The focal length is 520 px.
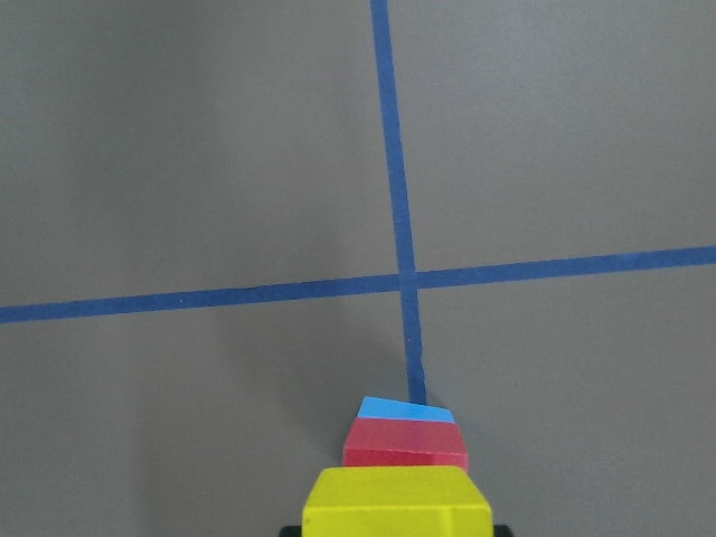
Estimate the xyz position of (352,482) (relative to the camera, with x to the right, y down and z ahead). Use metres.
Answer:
(-0.002, 0.068, 0.166)

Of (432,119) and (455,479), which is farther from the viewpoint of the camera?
(432,119)

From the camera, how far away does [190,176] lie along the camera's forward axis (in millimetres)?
315

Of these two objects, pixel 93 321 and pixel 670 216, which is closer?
pixel 670 216

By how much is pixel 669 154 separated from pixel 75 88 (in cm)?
35.8

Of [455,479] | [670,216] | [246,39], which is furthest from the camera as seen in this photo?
[246,39]

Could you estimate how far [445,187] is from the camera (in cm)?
30.3

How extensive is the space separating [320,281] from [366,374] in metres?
0.06

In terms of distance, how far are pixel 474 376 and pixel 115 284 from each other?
0.22m

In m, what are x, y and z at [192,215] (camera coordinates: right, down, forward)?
(-0.100, -0.033, 0.314)

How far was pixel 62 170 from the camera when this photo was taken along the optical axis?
1.054 feet

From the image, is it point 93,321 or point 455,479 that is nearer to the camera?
point 455,479

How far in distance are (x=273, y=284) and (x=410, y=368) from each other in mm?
94

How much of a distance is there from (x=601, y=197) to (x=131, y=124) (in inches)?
11.14

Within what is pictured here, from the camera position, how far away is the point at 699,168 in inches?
11.56

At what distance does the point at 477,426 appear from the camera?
0.30m

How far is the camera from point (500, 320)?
298mm

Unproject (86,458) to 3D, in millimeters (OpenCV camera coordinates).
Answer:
(-164, 113, 313)

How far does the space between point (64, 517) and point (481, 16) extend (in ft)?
1.28

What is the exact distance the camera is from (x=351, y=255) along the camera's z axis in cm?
30.6

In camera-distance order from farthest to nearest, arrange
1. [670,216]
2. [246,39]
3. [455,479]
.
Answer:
[246,39], [670,216], [455,479]

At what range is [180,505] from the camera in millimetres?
308

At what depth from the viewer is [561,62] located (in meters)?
0.30
